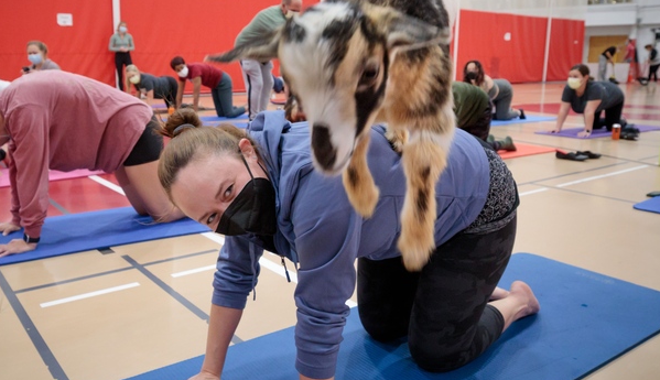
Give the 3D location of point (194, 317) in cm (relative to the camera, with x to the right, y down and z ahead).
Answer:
(-60, 56, 243)

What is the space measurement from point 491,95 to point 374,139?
7.28 meters

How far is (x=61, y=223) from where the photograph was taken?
368 centimetres

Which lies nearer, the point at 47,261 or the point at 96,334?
the point at 96,334

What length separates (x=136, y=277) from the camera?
285 centimetres

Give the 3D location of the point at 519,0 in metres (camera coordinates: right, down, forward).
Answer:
(5.92, -5.92, 17.24)

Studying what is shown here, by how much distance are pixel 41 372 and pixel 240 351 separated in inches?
28.4

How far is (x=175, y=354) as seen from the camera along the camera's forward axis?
7.02ft

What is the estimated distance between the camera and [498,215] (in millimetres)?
1745

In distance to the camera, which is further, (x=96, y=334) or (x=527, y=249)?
(x=527, y=249)

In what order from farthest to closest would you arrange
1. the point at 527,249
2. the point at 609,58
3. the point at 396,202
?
the point at 609,58 → the point at 527,249 → the point at 396,202

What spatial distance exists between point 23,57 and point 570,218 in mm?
10223

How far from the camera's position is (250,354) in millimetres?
2076

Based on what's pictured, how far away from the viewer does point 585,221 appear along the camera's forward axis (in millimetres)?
3755

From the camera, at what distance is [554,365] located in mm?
2005

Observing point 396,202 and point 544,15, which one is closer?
point 396,202

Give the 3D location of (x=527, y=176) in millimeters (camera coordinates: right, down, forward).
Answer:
(1833, -123, 5118)

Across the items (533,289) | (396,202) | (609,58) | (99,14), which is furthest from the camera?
(609,58)

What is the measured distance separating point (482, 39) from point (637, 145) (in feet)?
34.8

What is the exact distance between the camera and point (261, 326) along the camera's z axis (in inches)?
93.1

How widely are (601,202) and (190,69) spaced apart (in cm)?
649

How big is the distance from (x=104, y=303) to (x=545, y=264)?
223 cm

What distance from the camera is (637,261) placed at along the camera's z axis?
3.03 m
